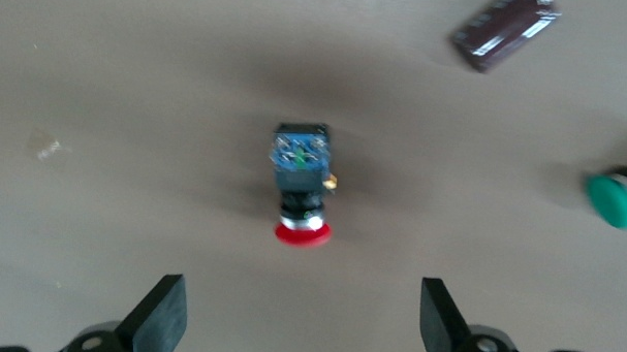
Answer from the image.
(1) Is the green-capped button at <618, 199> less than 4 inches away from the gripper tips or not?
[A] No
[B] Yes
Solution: [A] No
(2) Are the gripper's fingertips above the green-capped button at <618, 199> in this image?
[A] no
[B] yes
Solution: [A] no
